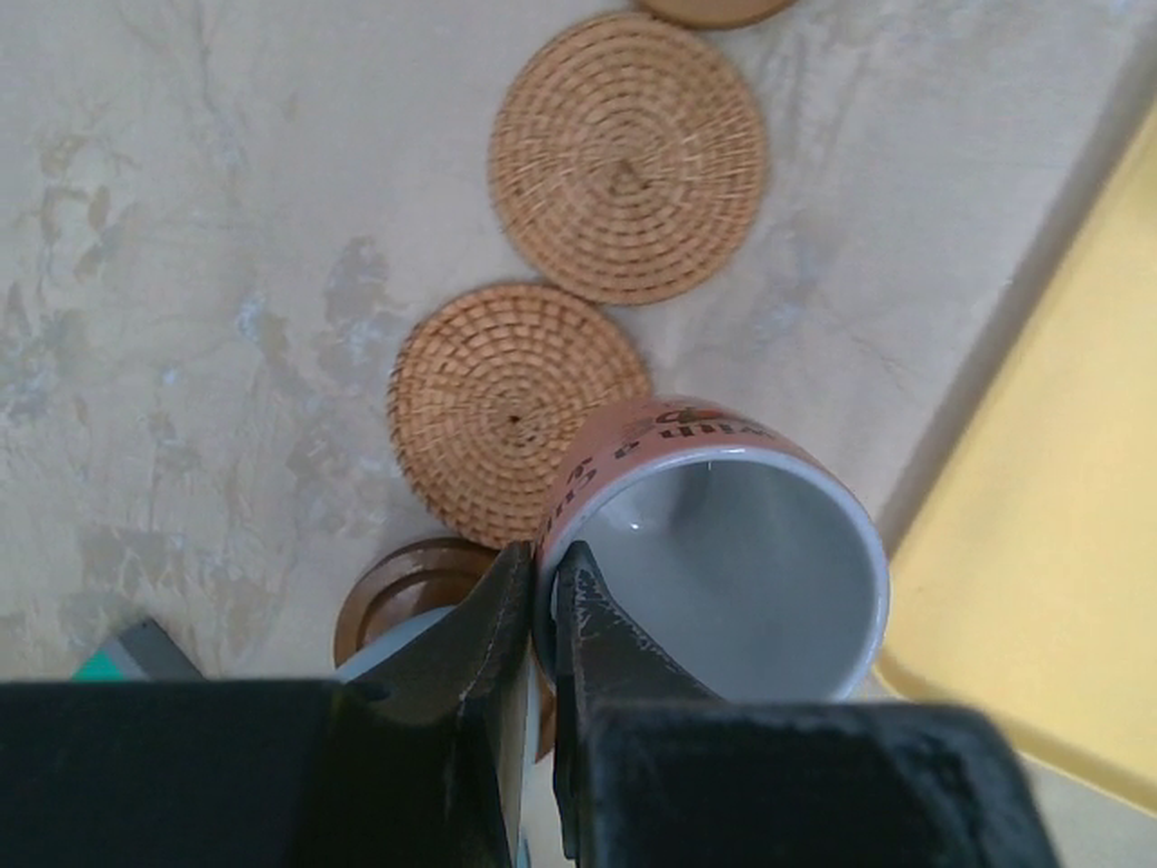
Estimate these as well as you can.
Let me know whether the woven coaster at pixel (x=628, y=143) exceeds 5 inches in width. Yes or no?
no
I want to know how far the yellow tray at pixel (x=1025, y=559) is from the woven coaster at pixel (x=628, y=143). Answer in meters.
The distance is about 0.211 meters.
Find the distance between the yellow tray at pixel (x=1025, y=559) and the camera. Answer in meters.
Approximately 0.259 meters.
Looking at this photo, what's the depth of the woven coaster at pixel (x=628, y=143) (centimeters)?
Its depth is about 24.8 centimeters.
